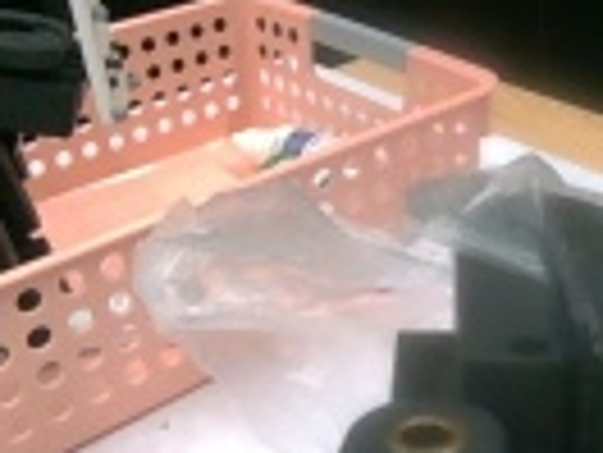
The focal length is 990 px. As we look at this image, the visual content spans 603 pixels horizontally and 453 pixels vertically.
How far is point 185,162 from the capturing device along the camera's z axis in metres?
0.577

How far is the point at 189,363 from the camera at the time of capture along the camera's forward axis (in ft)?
1.260

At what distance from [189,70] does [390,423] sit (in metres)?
0.517

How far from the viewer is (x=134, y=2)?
1.323m

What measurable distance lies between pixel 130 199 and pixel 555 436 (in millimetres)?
479

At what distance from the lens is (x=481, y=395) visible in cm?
8.1

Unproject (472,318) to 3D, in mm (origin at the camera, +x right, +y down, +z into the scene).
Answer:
(16, 8, 89)

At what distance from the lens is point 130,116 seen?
56.3 centimetres

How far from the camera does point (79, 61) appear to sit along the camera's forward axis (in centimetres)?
36.5

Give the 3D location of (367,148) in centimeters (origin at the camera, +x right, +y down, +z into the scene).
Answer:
(2.8, -3.1, 39.7)

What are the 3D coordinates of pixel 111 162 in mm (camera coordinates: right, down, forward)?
(-100, -34, 563)

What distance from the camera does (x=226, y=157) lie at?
576mm

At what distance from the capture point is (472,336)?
3.35 inches

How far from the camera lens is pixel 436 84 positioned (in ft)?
1.506
